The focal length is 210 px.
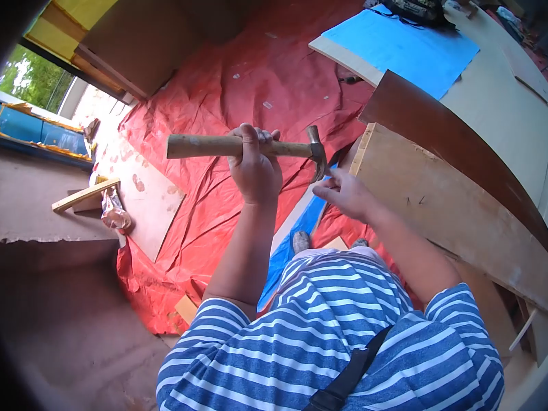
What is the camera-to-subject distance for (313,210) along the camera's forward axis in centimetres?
135.2

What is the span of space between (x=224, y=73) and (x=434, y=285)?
2028 millimetres

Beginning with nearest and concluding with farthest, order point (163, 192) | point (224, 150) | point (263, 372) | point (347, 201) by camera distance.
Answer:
point (263, 372)
point (224, 150)
point (347, 201)
point (163, 192)

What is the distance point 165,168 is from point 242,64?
1.16 m

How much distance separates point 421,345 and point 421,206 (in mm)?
426

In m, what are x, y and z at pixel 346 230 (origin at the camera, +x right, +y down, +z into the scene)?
(0.480, 0.167, 1.324)

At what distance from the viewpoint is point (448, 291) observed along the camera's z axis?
24.0cm

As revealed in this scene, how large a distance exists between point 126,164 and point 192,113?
3.055 ft

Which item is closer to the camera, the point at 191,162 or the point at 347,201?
the point at 347,201

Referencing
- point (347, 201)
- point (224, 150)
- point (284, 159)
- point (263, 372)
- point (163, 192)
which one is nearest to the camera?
point (263, 372)

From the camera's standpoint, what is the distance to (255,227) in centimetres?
34.0

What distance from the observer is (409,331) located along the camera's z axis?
169 millimetres

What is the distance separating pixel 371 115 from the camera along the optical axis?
0.53 meters

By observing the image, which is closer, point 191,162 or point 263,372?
point 263,372

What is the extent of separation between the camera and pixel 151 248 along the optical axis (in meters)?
1.66

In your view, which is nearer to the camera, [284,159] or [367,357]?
[367,357]

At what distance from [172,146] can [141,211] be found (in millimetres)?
1836

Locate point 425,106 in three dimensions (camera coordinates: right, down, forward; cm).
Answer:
(47.3, -32.3, 48.3)

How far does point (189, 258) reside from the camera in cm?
155.7

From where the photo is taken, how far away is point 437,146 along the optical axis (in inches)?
18.28

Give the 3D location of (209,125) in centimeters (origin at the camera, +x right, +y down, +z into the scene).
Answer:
(-53.3, -63.8, 155.4)

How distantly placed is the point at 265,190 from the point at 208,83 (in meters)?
1.82

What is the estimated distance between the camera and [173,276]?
151.5cm
